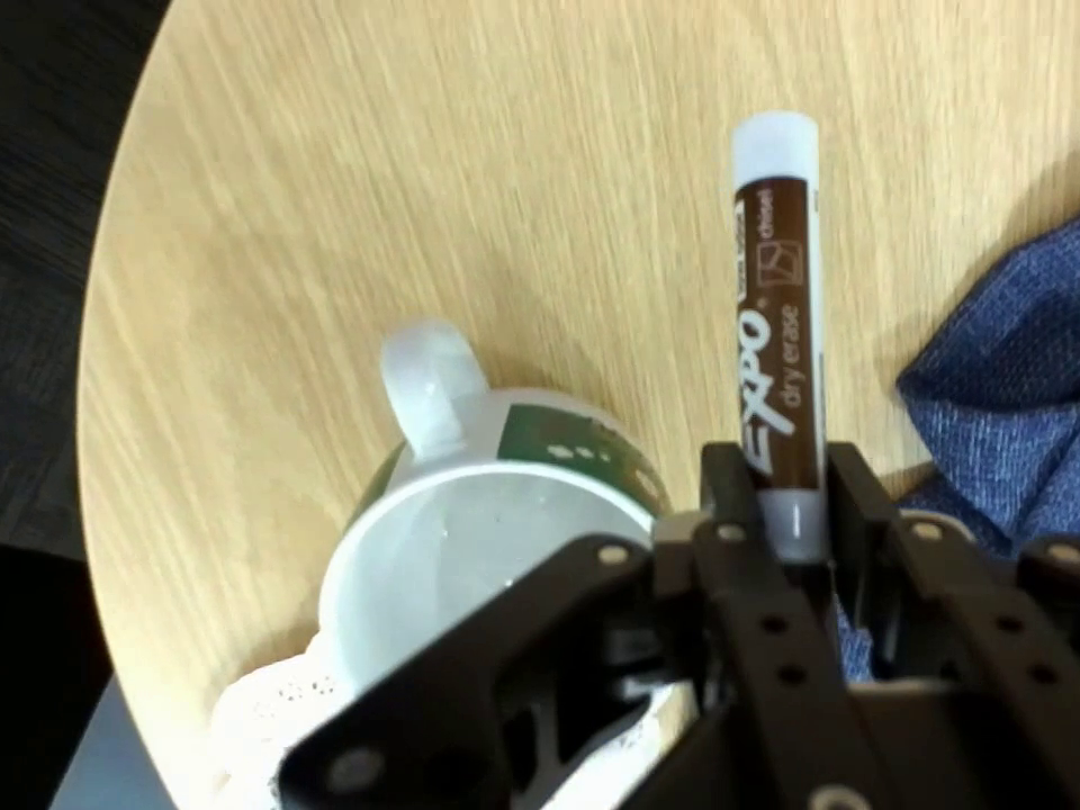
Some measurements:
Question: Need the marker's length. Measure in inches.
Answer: 3.6 inches, roughly.

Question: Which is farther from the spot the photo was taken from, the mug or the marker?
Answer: The mug, I'd say.

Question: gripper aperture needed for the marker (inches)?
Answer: roughly 0.6 inches

